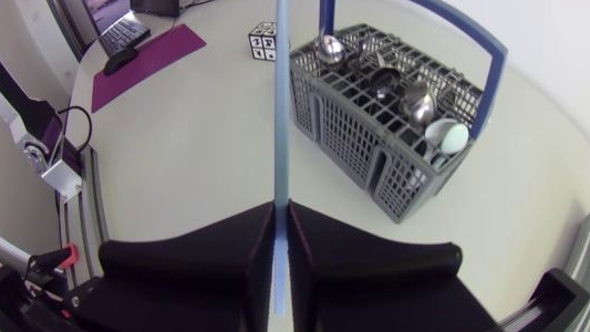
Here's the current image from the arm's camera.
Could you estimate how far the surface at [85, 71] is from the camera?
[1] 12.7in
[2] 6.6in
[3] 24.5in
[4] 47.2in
3
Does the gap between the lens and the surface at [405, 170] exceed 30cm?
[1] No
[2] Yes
1
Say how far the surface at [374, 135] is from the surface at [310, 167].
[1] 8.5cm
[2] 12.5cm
2
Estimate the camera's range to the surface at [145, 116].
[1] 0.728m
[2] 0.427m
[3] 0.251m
2
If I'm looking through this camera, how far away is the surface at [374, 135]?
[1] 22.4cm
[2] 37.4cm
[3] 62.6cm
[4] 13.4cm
1
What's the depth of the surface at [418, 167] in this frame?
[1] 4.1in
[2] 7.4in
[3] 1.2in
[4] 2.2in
2
